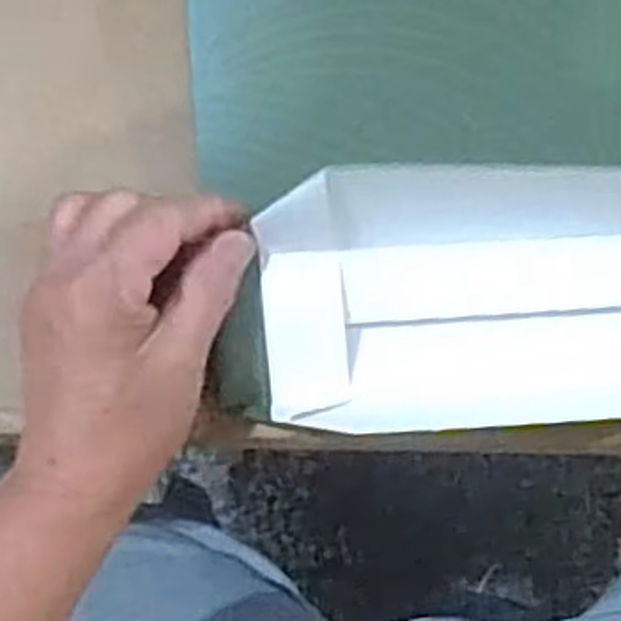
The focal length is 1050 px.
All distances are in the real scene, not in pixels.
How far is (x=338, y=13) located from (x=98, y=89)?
11.0 centimetres

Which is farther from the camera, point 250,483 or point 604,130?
point 250,483

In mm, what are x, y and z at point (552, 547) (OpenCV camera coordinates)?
(250, 245, 1047)

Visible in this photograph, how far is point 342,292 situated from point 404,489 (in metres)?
0.697

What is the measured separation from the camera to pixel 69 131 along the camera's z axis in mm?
467

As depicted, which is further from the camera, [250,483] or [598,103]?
[250,483]

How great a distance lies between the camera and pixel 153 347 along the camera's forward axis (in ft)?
1.279

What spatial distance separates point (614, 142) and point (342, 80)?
0.116 meters

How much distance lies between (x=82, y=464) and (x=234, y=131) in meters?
0.148

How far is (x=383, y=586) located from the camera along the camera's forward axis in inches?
42.96

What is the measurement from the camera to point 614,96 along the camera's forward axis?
42.8 centimetres

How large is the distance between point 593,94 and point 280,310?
0.515 ft

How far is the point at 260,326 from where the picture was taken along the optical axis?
1.401 feet

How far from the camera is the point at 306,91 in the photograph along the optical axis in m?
0.437

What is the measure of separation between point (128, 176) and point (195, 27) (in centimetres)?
6.8

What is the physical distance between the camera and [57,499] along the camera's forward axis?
375 mm

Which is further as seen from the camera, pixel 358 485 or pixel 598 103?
pixel 358 485

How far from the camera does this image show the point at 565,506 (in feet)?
3.428

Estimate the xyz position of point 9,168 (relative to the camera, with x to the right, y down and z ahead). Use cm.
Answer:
(-12.6, -5.9, 46.8)

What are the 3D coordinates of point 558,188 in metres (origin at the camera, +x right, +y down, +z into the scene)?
(0.096, -0.047, 0.399)

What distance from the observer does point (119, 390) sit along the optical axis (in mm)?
380
